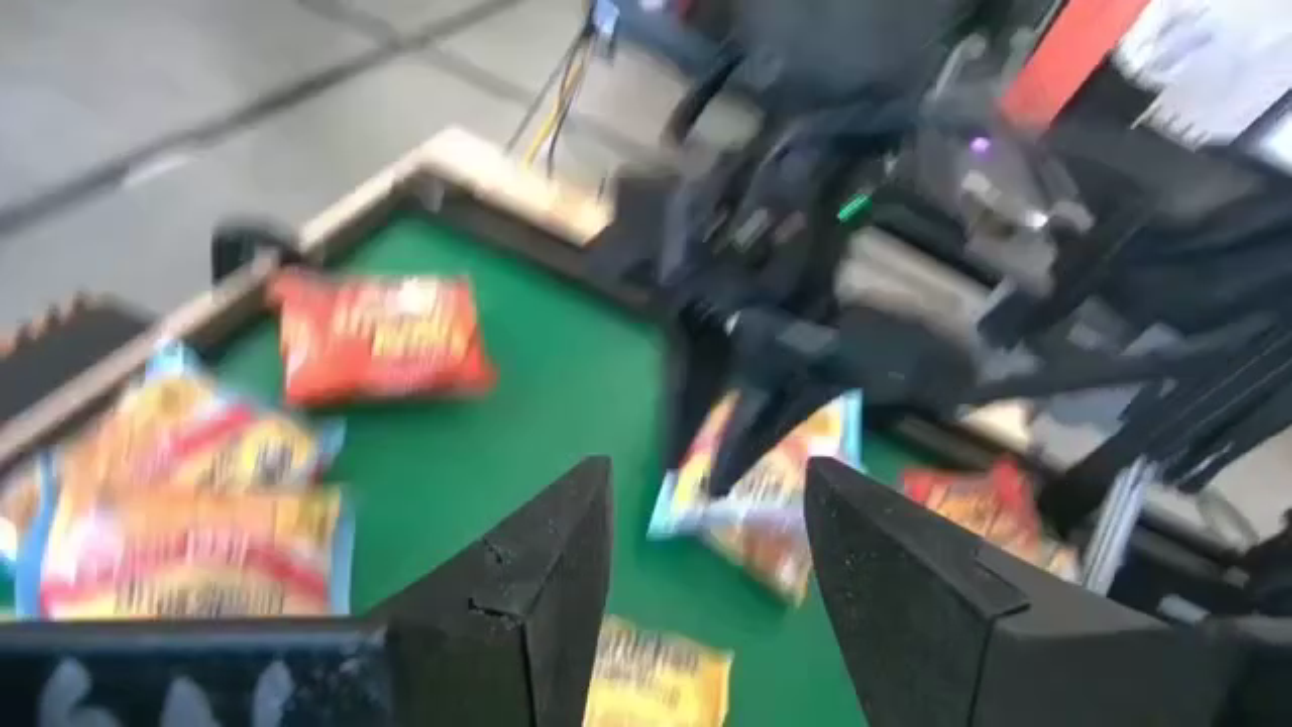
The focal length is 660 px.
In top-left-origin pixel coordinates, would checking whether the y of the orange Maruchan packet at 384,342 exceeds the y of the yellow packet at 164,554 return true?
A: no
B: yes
A
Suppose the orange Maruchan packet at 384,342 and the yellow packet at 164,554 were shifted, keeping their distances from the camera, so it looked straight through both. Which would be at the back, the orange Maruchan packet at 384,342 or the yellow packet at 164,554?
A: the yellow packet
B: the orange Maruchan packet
B
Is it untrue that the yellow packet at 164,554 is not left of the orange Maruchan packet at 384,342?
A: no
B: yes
B
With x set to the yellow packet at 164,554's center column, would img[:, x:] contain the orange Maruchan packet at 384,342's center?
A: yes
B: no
A
